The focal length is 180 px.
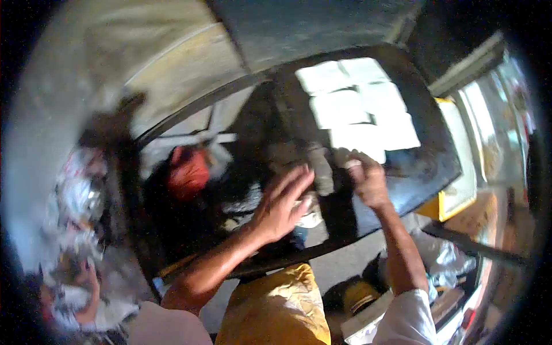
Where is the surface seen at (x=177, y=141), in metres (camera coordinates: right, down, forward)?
(-0.461, -0.165, 0.763)

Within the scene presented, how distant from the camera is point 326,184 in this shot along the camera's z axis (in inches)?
16.49

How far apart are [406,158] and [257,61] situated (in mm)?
561

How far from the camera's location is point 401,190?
423 millimetres

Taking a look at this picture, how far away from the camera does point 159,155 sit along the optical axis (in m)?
0.877

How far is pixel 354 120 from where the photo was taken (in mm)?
458

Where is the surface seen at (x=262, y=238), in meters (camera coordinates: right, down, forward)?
(-0.017, 0.118, 0.314)

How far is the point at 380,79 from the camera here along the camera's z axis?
17.95 inches

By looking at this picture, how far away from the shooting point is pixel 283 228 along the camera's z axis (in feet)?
1.048

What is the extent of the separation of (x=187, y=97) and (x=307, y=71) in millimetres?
416

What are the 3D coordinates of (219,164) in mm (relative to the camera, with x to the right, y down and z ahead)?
(-300, -59, 986)

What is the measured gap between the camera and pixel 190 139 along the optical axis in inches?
31.35

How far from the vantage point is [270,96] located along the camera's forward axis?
68.7 centimetres

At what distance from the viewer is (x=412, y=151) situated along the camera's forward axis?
41.7cm
